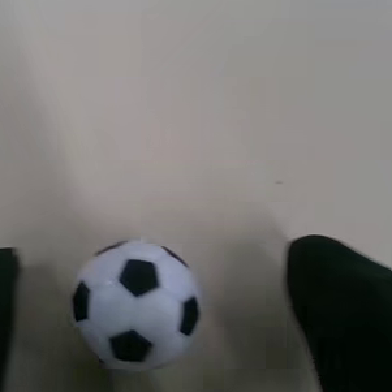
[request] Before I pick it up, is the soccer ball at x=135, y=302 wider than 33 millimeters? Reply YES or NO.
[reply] NO
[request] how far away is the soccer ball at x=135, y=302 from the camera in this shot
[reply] 81 millimeters
